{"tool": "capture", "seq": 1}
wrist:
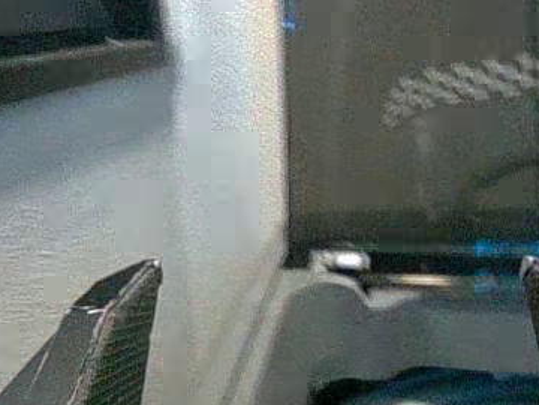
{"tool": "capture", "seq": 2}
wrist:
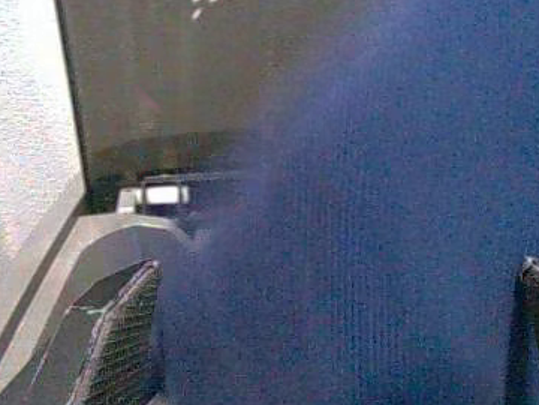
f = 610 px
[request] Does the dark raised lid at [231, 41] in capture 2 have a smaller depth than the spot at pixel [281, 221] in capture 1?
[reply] yes
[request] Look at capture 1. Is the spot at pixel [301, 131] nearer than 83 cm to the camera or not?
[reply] yes
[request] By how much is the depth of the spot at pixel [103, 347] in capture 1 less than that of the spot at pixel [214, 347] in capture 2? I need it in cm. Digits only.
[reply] 2.3
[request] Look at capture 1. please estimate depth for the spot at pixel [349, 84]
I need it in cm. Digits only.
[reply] 46.4
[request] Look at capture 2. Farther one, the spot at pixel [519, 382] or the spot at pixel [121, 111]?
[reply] spot at pixel [121, 111]
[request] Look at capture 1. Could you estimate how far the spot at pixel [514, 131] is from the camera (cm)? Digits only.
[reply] 44.7
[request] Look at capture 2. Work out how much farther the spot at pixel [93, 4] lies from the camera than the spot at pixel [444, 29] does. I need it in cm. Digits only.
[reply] 26.7
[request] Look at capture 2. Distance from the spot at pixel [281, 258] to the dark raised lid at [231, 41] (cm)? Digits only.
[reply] 29.8
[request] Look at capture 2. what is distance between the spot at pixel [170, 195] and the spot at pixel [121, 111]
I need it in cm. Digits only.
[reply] 6.3
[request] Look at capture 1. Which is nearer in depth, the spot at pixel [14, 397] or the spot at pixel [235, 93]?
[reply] spot at pixel [14, 397]
